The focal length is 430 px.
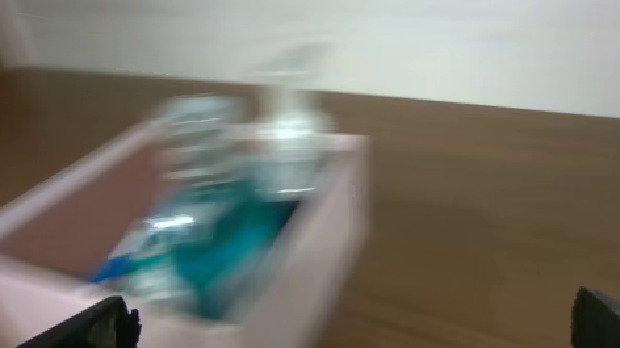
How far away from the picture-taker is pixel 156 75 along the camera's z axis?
0.823 m

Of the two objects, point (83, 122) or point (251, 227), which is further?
point (83, 122)

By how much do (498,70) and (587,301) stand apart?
540mm

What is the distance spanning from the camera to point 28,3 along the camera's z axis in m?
0.868

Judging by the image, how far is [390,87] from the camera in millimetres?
637

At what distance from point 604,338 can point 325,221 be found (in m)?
0.213

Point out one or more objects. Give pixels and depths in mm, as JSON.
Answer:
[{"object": "container", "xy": [301, 276], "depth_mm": 260}]

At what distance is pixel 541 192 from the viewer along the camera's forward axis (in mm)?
404

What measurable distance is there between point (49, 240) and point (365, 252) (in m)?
0.236

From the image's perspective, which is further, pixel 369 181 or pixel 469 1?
pixel 469 1

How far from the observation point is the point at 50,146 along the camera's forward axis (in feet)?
1.941

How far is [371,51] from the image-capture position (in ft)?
2.041

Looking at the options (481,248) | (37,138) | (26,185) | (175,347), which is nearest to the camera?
(175,347)

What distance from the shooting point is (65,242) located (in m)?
0.326

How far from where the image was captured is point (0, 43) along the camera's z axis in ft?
3.047

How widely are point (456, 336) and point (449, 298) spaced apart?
1.27 inches

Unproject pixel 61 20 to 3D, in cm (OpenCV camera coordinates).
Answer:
(-48.7, -30.2, 85.4)

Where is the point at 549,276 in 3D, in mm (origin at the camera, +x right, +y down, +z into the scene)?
(181, 77, 311)
